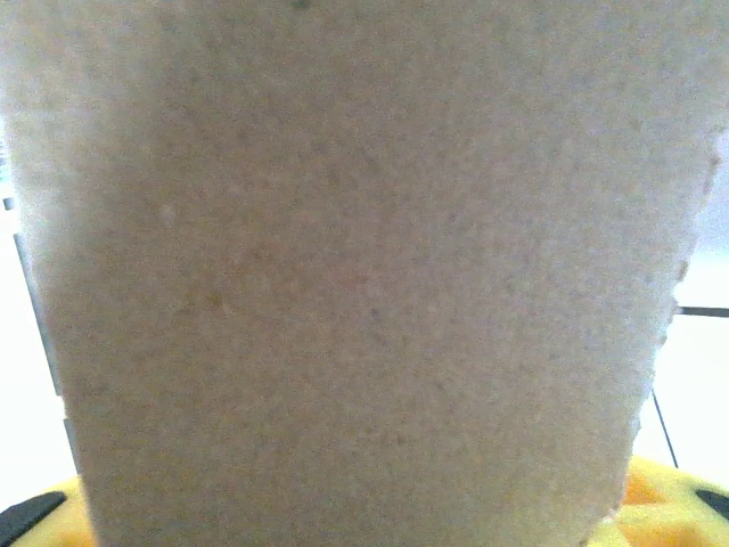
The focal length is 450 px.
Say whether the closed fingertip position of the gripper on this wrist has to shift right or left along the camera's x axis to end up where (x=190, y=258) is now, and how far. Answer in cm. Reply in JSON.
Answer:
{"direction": "left", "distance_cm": 2.0}

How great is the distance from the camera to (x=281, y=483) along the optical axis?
54mm

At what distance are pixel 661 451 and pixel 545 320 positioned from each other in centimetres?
25.0

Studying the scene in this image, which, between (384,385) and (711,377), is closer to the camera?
(384,385)

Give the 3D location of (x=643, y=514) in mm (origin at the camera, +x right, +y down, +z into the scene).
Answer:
(35, 30, 57)

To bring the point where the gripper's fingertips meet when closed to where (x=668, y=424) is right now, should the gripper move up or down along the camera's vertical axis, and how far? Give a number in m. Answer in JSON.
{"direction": "down", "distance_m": 0.041}

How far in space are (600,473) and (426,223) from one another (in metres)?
0.043

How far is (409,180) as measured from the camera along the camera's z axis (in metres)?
0.049

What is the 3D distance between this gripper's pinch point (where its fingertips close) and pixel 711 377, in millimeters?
173

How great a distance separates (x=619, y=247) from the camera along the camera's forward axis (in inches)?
2.13

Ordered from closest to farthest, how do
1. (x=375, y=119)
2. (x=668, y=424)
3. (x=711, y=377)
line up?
(x=375, y=119)
(x=711, y=377)
(x=668, y=424)

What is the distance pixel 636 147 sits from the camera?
0.051 m

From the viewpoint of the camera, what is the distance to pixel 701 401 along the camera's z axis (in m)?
0.199

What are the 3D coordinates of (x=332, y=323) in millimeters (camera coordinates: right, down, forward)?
(-4, 5, 51)

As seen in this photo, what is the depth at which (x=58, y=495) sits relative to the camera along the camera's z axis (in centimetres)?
6.4

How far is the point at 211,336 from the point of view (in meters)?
0.049

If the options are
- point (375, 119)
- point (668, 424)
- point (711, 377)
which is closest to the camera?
point (375, 119)

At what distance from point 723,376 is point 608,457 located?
16.4 centimetres

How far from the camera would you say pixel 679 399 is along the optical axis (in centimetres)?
21.3

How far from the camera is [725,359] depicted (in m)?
0.177

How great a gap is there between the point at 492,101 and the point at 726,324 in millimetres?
180

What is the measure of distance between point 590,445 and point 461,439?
1.9 cm

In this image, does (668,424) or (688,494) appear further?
(668,424)

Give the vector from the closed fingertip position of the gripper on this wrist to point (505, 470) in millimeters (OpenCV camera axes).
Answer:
(16, -9, -35)

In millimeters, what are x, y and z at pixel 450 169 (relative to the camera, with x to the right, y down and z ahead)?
(9, -12, 49)

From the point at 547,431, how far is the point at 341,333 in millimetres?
31
